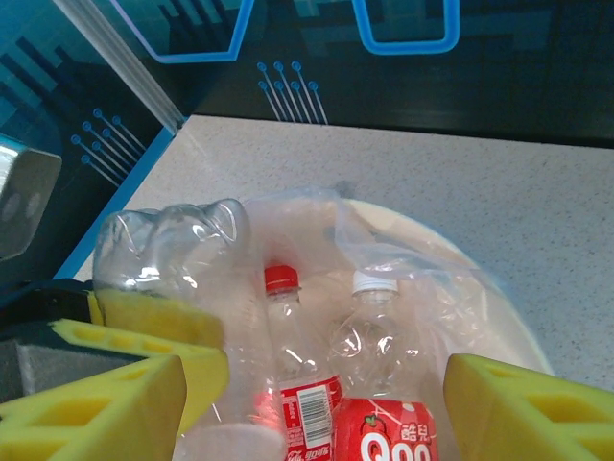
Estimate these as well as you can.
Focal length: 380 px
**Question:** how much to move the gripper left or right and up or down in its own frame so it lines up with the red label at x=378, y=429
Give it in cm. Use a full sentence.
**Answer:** The alignment correction needed for the red label at x=378, y=429 in the gripper frame is 3.6 cm right and 11.0 cm down.

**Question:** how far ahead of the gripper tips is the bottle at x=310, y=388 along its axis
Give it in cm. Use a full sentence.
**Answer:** Counting only the direction the gripper points, the bottle at x=310, y=388 is ahead of the jaw tips by 10.3 cm.

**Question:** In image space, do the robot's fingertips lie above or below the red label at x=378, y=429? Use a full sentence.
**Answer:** The robot's fingertips appear above the red label at x=378, y=429 in the frame.

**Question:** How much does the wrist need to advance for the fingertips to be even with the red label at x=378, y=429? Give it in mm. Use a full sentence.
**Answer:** Along the tool axis, the red label at x=378, y=429 sits beyond the tool tip by 65 mm.

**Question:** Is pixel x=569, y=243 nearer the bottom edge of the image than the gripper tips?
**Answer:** No.

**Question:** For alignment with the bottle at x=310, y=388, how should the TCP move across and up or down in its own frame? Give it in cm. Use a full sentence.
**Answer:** To line the gripper up with the bottle at x=310, y=388 in its own frame, it should move 0.1 cm left and 12.2 cm down.

